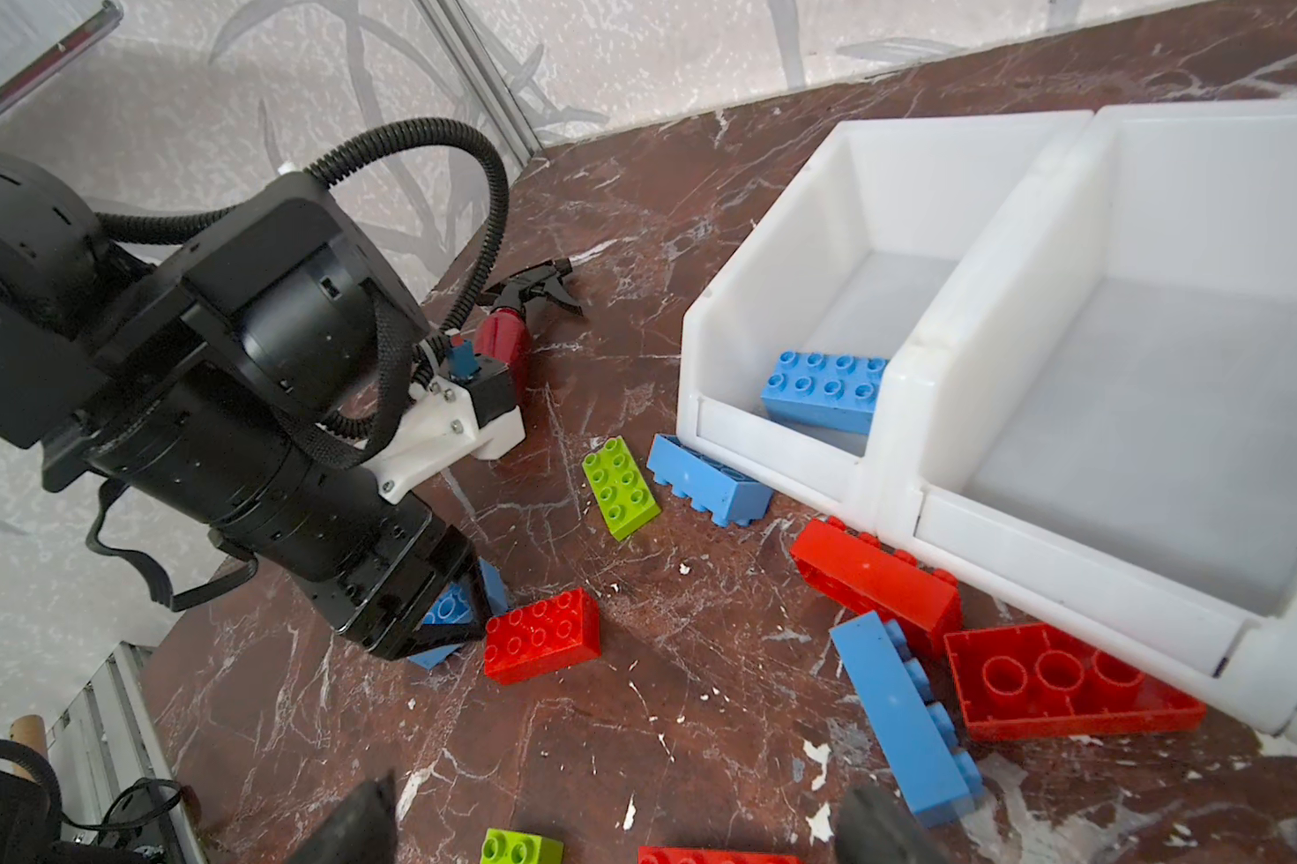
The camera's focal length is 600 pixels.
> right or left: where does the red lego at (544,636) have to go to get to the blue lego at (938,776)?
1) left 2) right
2)
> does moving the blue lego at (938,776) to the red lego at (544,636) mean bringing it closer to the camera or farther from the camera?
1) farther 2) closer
1)
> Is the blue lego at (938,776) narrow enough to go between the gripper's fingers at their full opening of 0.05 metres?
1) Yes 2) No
1)
